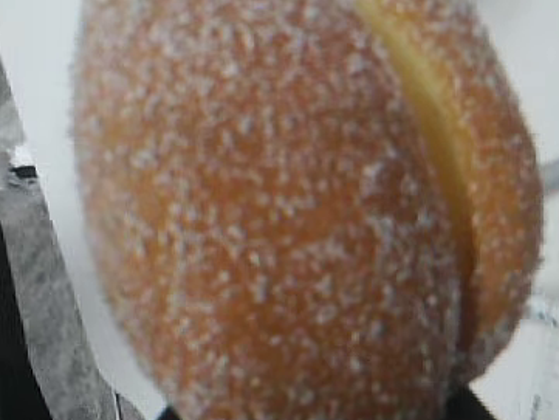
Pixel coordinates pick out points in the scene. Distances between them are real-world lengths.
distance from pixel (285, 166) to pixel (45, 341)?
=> Around 170.1 cm.
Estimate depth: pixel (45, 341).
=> Around 167.4 cm.
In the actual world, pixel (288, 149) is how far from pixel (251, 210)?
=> It comes to 0.7 cm.
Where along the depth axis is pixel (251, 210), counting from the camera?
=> Around 7.5 cm.
